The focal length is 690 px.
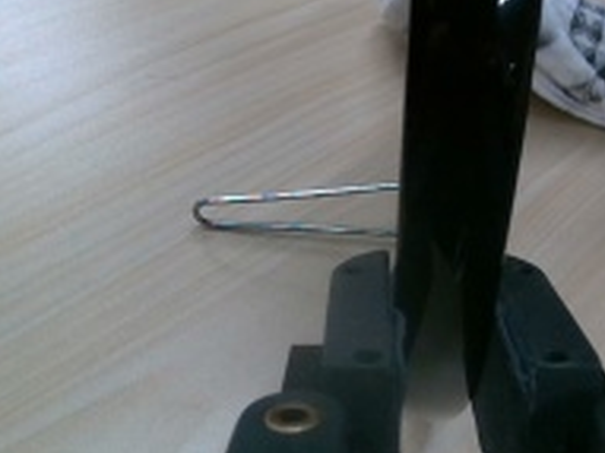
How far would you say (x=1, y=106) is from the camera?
10.40 inches

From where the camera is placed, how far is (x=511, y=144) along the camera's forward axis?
7.9 centimetres

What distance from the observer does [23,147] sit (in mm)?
252

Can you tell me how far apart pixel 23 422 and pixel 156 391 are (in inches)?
1.39

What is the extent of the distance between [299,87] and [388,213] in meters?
0.073

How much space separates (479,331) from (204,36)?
0.244 metres

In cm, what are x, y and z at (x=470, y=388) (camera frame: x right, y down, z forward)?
(2.3, 2.2, 9.1)

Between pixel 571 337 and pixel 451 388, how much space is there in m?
0.019

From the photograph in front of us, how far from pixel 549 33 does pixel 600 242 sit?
87 millimetres

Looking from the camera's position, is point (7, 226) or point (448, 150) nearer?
point (448, 150)

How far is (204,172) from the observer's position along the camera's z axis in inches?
10.00

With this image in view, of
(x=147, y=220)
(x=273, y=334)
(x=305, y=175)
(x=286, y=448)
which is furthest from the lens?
(x=305, y=175)

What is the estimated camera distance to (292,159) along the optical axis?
26.3 cm

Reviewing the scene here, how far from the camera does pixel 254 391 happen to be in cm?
20.2

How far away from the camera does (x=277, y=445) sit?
0.066 m

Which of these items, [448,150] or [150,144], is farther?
[150,144]

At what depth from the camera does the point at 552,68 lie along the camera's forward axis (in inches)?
10.91

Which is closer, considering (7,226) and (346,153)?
(7,226)

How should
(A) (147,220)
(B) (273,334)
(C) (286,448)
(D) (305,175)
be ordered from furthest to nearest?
(D) (305,175) → (A) (147,220) → (B) (273,334) → (C) (286,448)

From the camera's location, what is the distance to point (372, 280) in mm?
97

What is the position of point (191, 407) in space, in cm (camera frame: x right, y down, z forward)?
(-3.1, 5.2, 19.7)

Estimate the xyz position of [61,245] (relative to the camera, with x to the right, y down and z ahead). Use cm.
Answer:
(-7.6, 0.6, 22.7)

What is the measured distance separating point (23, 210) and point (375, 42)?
0.167 metres
